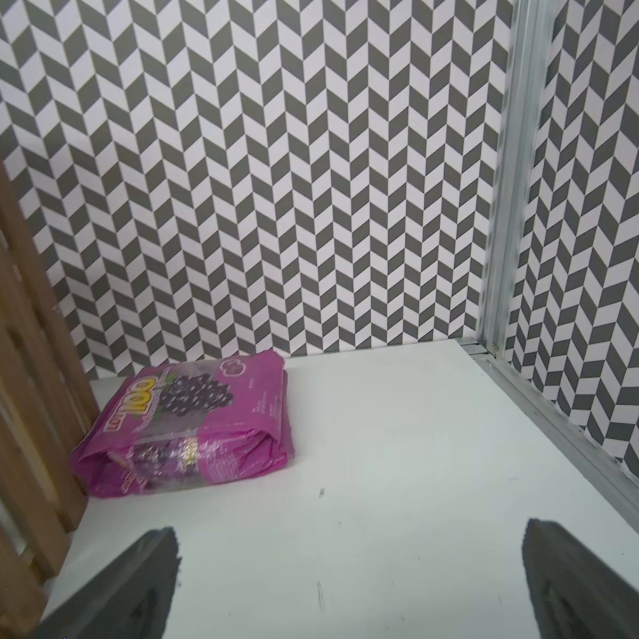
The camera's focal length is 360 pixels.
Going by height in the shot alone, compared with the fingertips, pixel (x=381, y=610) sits lower.
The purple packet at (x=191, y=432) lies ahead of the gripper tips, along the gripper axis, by 162 millimetres.
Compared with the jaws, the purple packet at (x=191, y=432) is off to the left.
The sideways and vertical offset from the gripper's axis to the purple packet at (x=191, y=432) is 113 millimetres left and 108 millimetres down.
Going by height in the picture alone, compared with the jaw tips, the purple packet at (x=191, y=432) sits higher.
